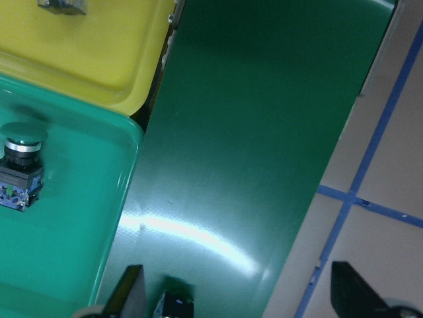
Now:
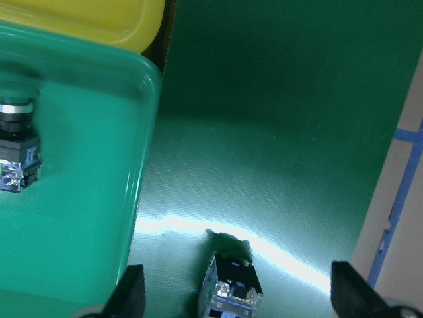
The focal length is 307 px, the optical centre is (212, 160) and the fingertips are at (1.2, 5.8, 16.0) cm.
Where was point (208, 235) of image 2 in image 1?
[160, 278]
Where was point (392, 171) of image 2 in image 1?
[324, 221]
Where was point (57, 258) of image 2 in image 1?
[48, 263]
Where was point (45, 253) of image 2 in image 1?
[39, 258]
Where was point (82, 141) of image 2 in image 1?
[77, 173]
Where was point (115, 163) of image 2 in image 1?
[102, 193]
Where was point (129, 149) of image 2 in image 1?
[114, 183]
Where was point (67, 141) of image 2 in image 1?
[65, 172]
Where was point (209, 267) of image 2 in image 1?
[160, 301]
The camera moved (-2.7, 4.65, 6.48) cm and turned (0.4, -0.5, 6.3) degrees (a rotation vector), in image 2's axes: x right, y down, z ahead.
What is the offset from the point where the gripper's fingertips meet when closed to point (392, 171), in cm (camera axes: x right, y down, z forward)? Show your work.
Same point in image 1: (324, 221)
Lens distortion: small
Corrected for the turn = (324, 221) rotated by (-0.4, 0.5, -6.3) degrees = (333, 211)
Parallax in x = 333 − 392 = -59 px
Pixels from centre = 333 − 212 = 121 px
Depth = (focal length × move right − pixels from centre × move ahead) / parallax = (307 × (-2.7) − 121 × 6.48) / (-59) = (-828.9 − 784.08) / (-59) = -1612.98 / (-59) = 27.3 cm
Right of the camera = (x − centre x) × depth / focal length = (392 − 212) × 27.3 / 307 = 16.0 cm
Down from the camera = (y − centre y) × depth / focal length = (171 − 160) × 27.3 / 307 = 1.0 cm
From the fingertips = (right, down, depth) − fingertips = (16.0, 1.0, 27.3) − (1.2, 5.8, 16.0) = (14.8, -4.8, 11.3) cm
Between the fingers? no
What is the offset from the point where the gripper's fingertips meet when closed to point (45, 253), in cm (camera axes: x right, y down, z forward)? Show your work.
Same point in image 1: (39, 258)
Lens distortion: small
Corrected for the turn = (39, 258) rotated by (-0.4, 0.5, -6.3) degrees = (54, 278)
Parallax in y = 278 − 253 = 25 px
Pixels from centre = 278 − 160 = 118 px
Depth = (focal length × move down − pixels from centre × move ahead) / parallax = (307 × 4.65 − 118 × 6.48) / 25 = (1427.55 − 764.64) / 25 = 662.91 / 25 = 26.5 cm
Right of the camera = (x − centre x) × depth / focal length = (45 − 212) × 26.5 / 307 = -14.4 cm
Down from the camera = (y − centre y) × depth / focal length = (253 − 160) × 26.5 / 307 = 8.0 cm
From the fingertips = (right, down, depth) − fingertips = (-14.4, 8.0, 26.5) − (1.2, 5.8, 16.0) = (-15.6, 2.2, 10.5) cm
Between the fingers? no
